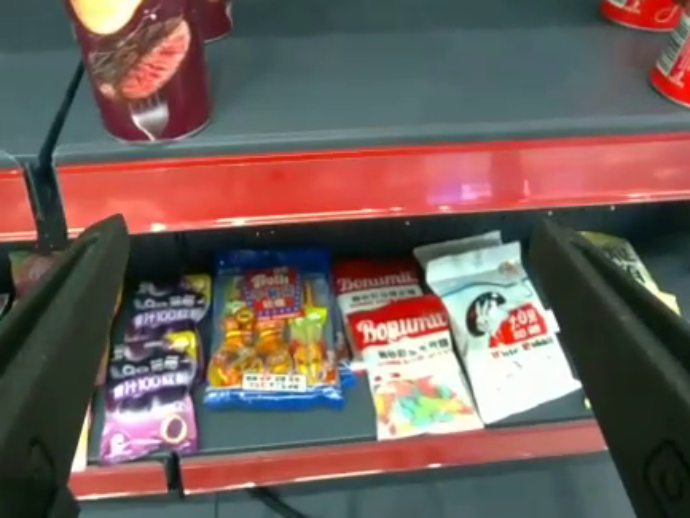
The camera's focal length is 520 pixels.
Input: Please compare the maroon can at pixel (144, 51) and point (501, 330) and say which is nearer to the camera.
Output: the maroon can at pixel (144, 51)
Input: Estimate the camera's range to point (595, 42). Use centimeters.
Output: 40.0 cm
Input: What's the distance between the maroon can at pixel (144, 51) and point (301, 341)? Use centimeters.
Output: 45.9 cm
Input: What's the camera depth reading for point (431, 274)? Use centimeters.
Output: 71.1 cm
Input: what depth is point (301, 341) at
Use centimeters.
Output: 65.3 cm
